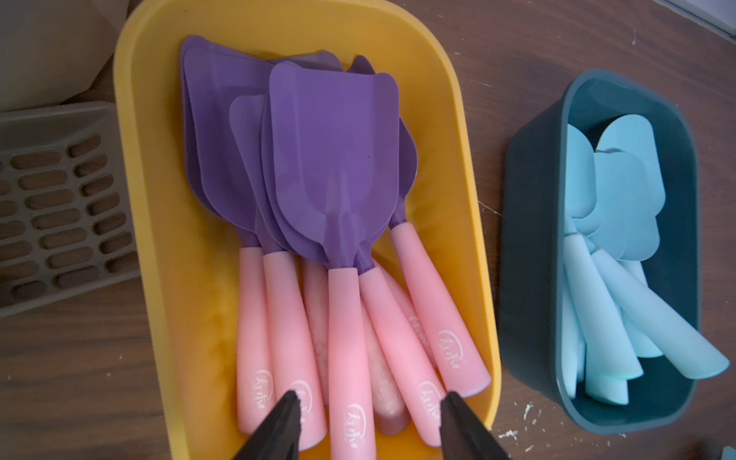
Query: Estimate how much forward motion is left before the fingertips draw level with the teal box near 529,279. In centimetres, please. Tell me briefly.
Result: Looks like 10.3 centimeters.
Query: Measure the gap from the fingertips to the yellow box near 466,222. In centimetres, please. Tell me briefly.
Result: Around 10.6 centimeters, I'd say.
Query: How far should you strafe to line up with the teal box near 529,279 (centimetres)? Tell me briefly.
Result: 12.6 centimeters right, roughly.
